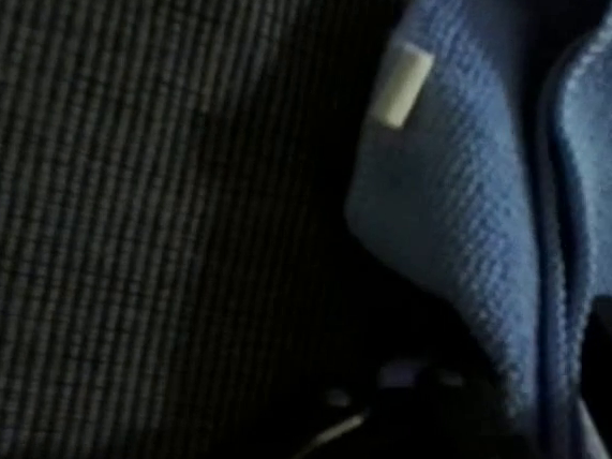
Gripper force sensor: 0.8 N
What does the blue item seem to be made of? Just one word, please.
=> Fabric
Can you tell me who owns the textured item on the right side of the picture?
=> No, the photo doesn't show who owns it.
How far from the camera would you say the cloth at pixel (457, 180) is in m? Answer in JSON.
=> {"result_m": 0.135}
Which has the larger depth value, the point at (471, 194) or the point at (224, 142)? Answer in JSON.
=> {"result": "point at (224, 142)"}
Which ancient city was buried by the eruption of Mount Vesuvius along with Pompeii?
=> Herculaneum was also buried when Mount Vesuvius erupted in AD 79.
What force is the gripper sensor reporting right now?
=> 0.8 N
Where along the depth axis is the point at (517, 412), counting from the camera in m? Answer in JSON.
=> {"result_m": 0.130}
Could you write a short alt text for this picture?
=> A blurry, dim close-up of blue fabric with a small pale tag beside a dark ribbed surface.
If I'm looking through this camera, how far away is the point at (87, 400) in m? Answer in JSON.
=> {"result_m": 0.147}
